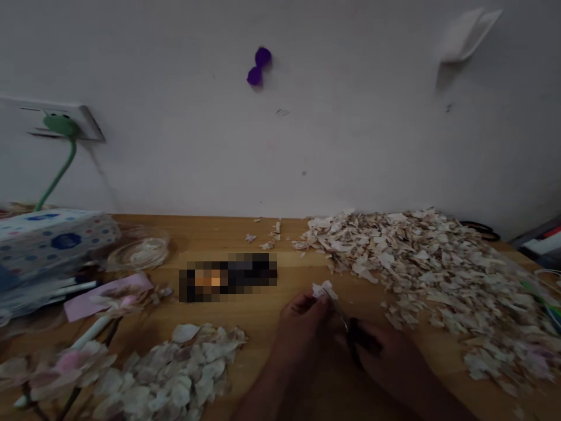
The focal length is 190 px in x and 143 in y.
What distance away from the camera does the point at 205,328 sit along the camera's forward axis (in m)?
0.290

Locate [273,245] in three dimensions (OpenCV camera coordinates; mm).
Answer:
(-14, 112, 450)

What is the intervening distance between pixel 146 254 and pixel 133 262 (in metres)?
0.026

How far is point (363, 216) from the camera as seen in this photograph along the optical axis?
53.9cm

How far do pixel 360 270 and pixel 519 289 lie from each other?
33.5cm

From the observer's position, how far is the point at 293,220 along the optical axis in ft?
1.768

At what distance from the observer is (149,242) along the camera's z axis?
41.3 cm

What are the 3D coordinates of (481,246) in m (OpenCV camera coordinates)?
(0.500, 0.118, 0.423)

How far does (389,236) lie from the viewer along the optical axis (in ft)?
1.500

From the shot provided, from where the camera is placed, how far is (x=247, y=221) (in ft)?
1.747

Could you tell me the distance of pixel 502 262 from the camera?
0.383 m

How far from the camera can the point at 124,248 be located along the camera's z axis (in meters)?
0.400

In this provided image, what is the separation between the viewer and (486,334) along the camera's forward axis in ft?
0.948

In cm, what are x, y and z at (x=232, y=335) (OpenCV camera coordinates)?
(-6.9, 24.7, 28.3)
